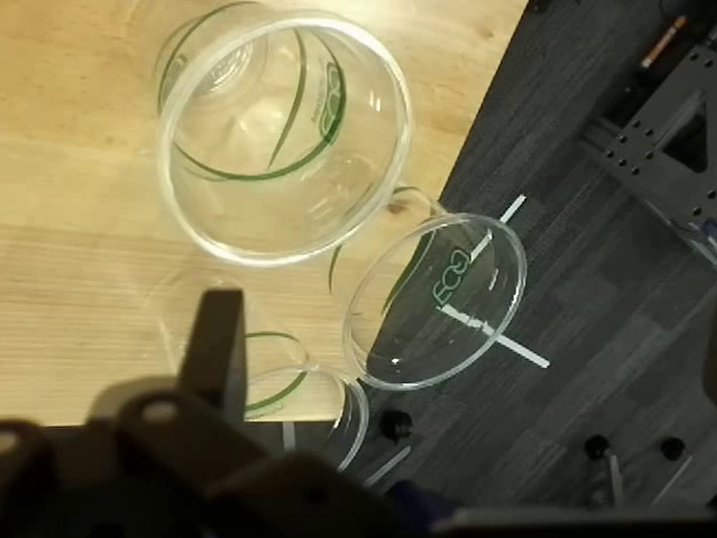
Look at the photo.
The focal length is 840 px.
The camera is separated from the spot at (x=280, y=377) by 51.3 cm.
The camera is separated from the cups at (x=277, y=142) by 42.2 cm.
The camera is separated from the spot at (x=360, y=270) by 49.5 cm.
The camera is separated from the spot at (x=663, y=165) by 166.1 cm.
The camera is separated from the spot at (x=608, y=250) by 201.3 cm.
